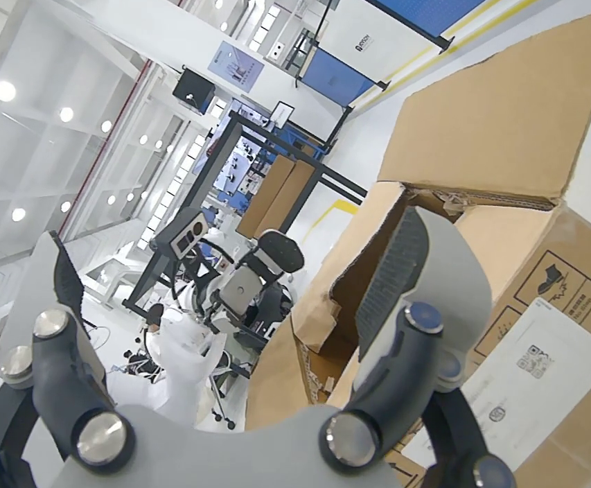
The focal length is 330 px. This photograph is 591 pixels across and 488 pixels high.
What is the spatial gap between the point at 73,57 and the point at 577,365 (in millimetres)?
5044

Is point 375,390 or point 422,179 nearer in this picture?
point 375,390

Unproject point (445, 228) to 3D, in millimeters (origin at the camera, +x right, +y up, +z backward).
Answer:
(39, 3, -96)

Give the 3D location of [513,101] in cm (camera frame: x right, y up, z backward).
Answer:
(15.9, 10.1, -25.3)

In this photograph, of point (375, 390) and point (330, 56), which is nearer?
point (375, 390)

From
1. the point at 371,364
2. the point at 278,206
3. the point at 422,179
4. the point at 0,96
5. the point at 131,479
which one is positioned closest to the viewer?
the point at 131,479

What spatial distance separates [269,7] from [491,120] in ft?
20.792

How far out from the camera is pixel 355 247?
417mm

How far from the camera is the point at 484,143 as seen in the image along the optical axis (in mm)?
275

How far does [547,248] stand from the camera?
8.21 inches

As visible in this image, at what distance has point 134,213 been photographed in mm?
5930

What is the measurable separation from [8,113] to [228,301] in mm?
4420

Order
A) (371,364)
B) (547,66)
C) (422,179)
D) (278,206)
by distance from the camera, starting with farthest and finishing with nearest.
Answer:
(278,206) → (422,179) → (547,66) → (371,364)

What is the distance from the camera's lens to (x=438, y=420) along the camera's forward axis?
0.287 feet

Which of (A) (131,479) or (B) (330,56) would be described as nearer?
(A) (131,479)

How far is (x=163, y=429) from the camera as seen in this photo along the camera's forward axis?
6.3 centimetres

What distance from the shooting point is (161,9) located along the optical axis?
10.165 feet

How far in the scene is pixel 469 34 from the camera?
7.640 ft

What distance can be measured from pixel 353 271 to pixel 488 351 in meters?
0.220

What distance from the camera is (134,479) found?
0.054 meters

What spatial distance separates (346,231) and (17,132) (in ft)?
15.270

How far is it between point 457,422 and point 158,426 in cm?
6.5

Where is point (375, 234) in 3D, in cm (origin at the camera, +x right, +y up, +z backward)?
(8.3, 0.5, -38.8)
